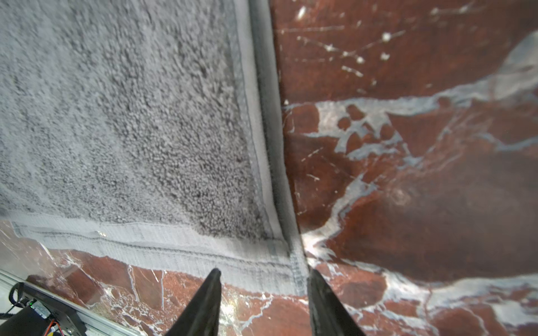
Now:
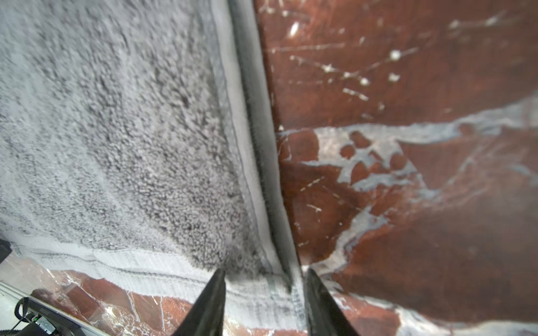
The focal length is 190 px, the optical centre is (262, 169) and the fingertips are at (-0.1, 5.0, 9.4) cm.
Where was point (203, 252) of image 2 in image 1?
[210, 219]
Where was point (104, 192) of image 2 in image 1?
[117, 163]
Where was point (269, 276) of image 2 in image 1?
[270, 240]
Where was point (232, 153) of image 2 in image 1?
[243, 120]
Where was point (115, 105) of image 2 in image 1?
[137, 77]
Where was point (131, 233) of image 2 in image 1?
[140, 204]
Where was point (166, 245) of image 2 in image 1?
[173, 215]
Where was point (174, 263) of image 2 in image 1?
[180, 235]
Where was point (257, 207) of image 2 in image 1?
[263, 172]
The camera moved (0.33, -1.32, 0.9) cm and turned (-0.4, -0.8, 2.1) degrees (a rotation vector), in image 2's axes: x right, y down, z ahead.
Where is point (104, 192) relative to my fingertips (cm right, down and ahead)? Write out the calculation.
Match in image 1: (117, 163)
Lens distortion: small
Without the rotation = (117, 163) rotated by (0.4, 0.8, -2.1) degrees = (121, 167)
Shift in y = 167 - 192 = -25 px
Pixels from centre = 167 - 169 = -2 px
Depth = (focal length * move down - pixels from centre * move ahead) / shift = (190 * (-1.32) - (-2) * 0.9) / (-25) = (-250.8 - (-1.8)) / (-25) = -249 / (-25) = 10.0 cm
Right of the camera = (x - centre x) * depth / focal length = (104 - 262) * 10.0 / 190 = -8.3 cm
Down from the camera = (y - centre y) * depth / focal length = (192 - 169) * 10.0 / 190 = 1.2 cm
Offset = (right, down, depth) - fingertips = (-8.3, 1.2, 10.0) - (-0.1, 5.0, 9.4) = (-8.2, -3.8, 0.6) cm
Between the fingers? no
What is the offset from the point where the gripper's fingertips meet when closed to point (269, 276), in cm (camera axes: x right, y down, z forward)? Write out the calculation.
Match in image 1: (270, 240)
Lens distortion: small, but non-square pixels can throw off triangulation
Depth ~ 9.5 cm
Right of the camera ~ 0.3 cm
Down from the camera ~ 5.0 cm
Offset = (right, down, depth) - fingertips = (0.3, 5.0, 9.5) - (-0.1, 5.0, 9.4) = (0.4, 0.0, 0.1) cm
Between the fingers? yes
